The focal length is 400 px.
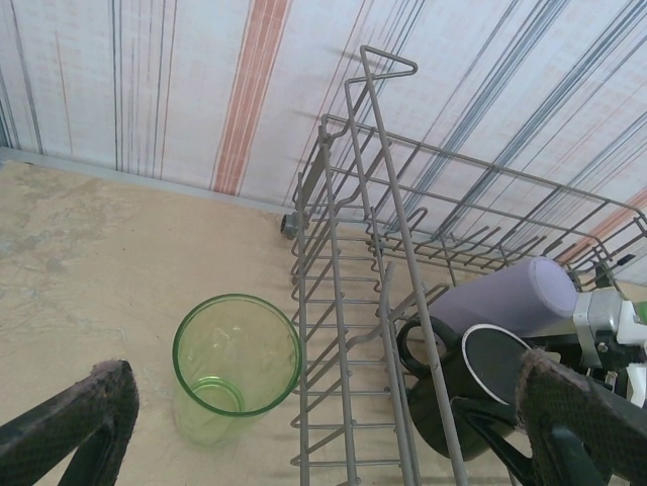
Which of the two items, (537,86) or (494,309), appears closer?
(494,309)

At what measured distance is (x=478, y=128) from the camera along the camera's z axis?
497 millimetres

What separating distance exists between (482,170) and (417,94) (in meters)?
0.164

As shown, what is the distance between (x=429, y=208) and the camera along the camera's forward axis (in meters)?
0.594

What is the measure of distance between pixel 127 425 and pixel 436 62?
448 mm

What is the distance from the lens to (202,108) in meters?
0.456

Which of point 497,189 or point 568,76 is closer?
point 568,76

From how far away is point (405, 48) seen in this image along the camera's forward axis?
0.416m

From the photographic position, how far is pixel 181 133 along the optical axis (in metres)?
0.479

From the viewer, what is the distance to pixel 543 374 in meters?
0.081

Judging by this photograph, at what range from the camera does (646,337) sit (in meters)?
0.231

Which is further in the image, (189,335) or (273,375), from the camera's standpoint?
(273,375)

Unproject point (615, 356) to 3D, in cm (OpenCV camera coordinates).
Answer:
(18.0, 7.1, 23.7)

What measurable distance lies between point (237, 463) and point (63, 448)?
1.018 ft

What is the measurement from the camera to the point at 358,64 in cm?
42.7

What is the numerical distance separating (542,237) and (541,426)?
653 mm

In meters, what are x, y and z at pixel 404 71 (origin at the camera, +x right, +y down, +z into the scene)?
(0.095, -0.188, 0.436)
